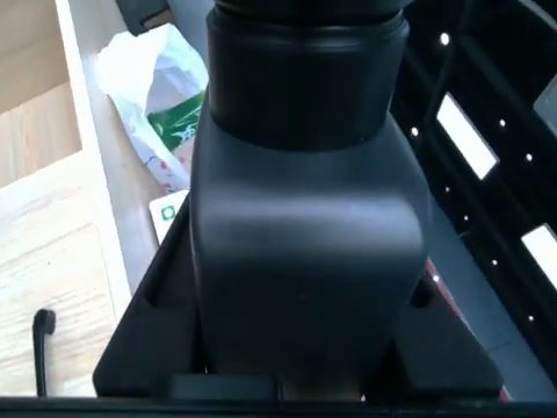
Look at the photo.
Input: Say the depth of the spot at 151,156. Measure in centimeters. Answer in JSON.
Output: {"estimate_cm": 46.2}
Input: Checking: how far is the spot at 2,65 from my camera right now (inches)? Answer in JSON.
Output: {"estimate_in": 42.2}
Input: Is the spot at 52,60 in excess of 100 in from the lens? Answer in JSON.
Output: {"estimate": false}
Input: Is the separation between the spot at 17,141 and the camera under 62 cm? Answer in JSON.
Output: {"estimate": false}
